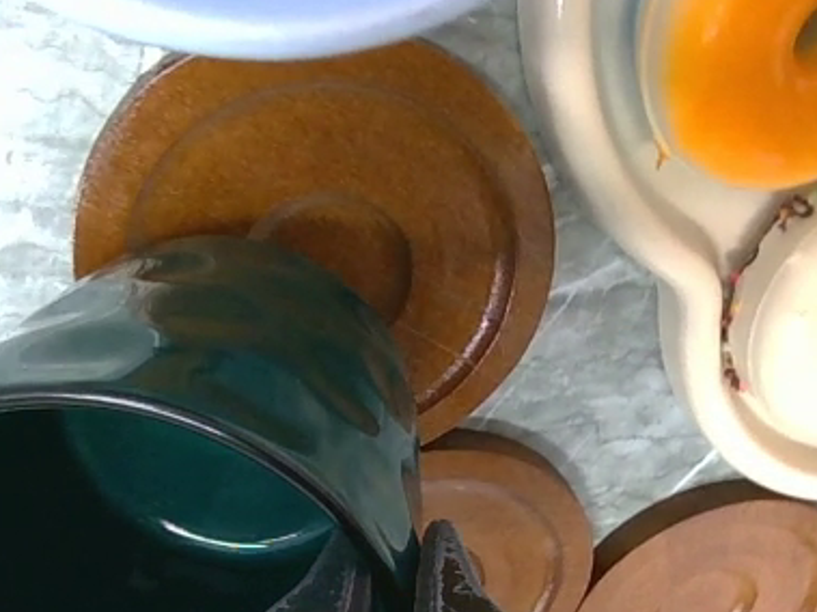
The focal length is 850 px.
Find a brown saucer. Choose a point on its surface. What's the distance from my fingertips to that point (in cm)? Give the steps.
Where the fingertips would meet: pixel (409, 530), depth ≈ 14.9 cm
Brown saucer: pixel (382, 160), depth ≈ 18.2 cm
Ahead = object depth − fingertip depth = 18.2 − 14.9 = 3.3 cm
Right of the fingertips ≈ -0.7 cm
Down from the fingertips ≈ -7.6 cm
Distance = √(ahead² + right² + down²) = √(3.3² + (-0.7)² + (-7.6)²) = 8.3 cm
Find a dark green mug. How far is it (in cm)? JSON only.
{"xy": [136, 468], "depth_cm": 17.9}
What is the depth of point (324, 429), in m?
0.124
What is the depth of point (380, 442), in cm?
13.9
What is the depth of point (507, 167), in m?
0.188
